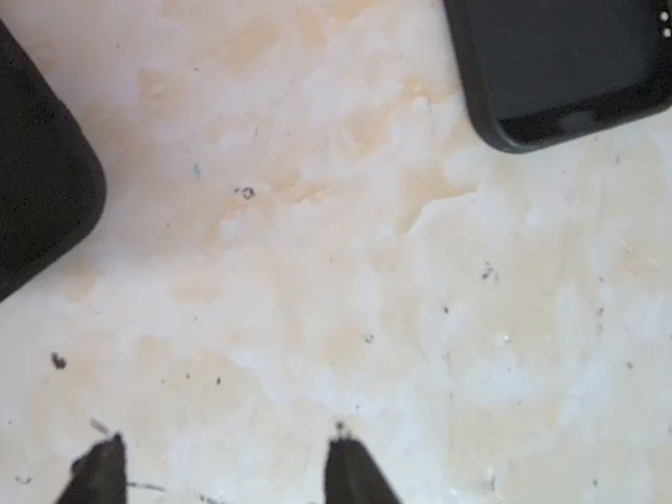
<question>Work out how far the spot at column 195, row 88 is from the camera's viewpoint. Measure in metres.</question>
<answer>Approx. 0.149 meters.</answer>
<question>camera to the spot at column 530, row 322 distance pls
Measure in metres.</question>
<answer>Approx. 0.200 meters.</answer>
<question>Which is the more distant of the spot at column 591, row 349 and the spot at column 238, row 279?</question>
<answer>The spot at column 591, row 349.</answer>
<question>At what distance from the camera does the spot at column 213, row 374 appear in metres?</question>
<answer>Approx. 0.160 meters.</answer>
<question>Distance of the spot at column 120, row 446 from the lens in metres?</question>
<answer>Approx. 0.152 meters.</answer>
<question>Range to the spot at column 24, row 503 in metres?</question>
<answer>Approx. 0.144 meters.</answer>
